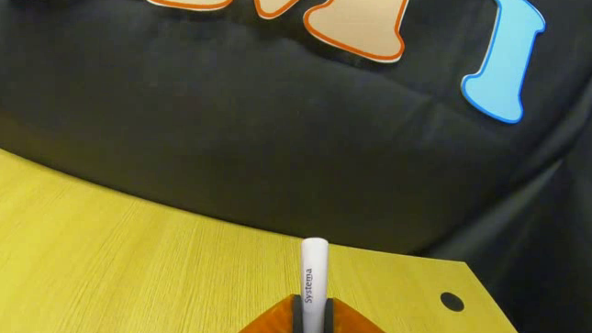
Prompt: I want to know how far the spot at pixel (201, 186) is from the camera. Use millimeters. A rough figure will do.
Response: roughly 431 mm

Prompt: I want to know how far the spot at pixel (106, 205) is from the camera. Use millimeters. A rough figure will do.
Response: roughly 395 mm

Prompt: I want to know how far the spot at pixel (321, 222) is from the camera. Use millimeters. A rough figure will do.
Response: roughly 498 mm

